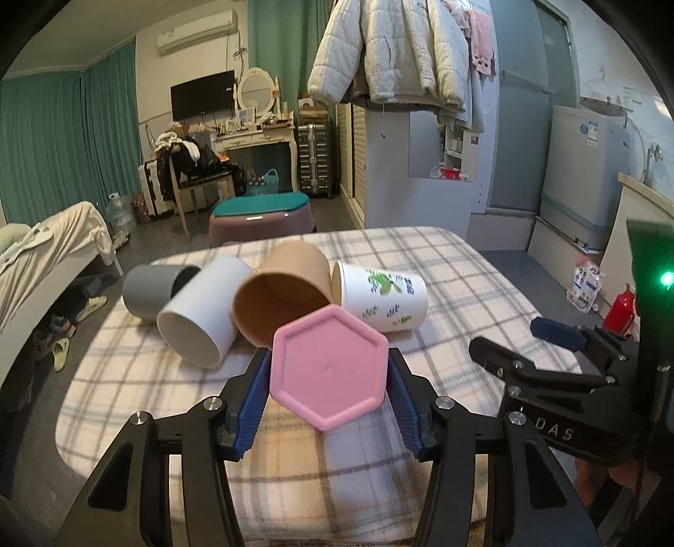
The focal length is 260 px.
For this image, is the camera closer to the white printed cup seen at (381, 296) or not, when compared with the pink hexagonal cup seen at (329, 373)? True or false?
False
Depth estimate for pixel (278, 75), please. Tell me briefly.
The depth is 1848 millimetres.
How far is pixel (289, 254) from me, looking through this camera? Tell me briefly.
I'd say 228 millimetres.
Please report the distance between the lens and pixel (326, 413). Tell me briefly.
Close to 92 millimetres.
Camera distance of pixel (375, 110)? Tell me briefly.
I'd say 867 millimetres.
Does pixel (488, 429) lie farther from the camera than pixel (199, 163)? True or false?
False
